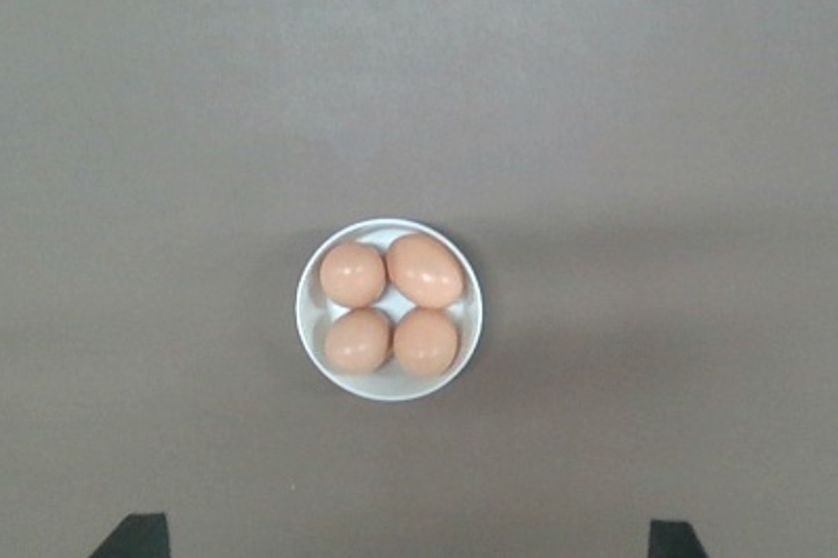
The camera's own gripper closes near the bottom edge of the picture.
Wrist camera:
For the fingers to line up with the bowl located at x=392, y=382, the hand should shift 38 millimeters left.
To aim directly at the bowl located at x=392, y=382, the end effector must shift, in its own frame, down.
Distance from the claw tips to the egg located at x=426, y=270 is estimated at 359 millimeters.
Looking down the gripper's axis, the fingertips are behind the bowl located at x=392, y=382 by 372 millimeters.
